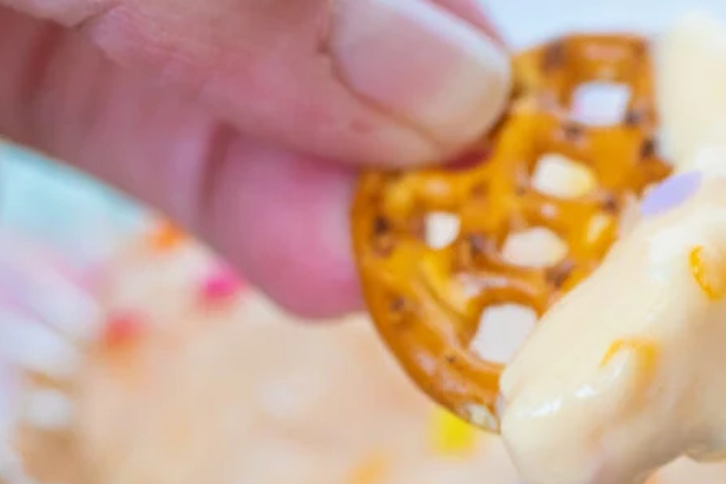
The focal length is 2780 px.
Work out how far the waffle pretzel located at <506, 206> is from the camera's viewpoint. Answer: 8.7 in.
